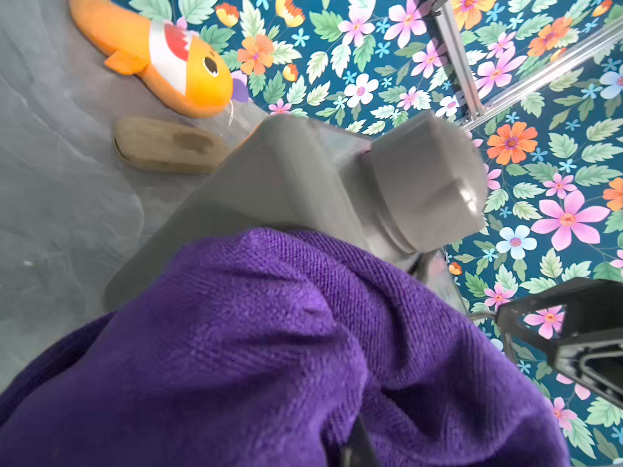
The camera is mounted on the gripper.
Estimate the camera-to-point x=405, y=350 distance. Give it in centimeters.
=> 8.6 cm
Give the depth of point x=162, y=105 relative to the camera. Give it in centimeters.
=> 40.9 cm
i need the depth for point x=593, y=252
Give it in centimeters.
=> 59.2 cm
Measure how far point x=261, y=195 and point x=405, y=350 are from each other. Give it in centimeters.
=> 8.7 cm
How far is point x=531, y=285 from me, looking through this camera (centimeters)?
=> 65.9 cm
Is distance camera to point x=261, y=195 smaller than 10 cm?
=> no
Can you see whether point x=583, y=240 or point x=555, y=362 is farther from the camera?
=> point x=583, y=240
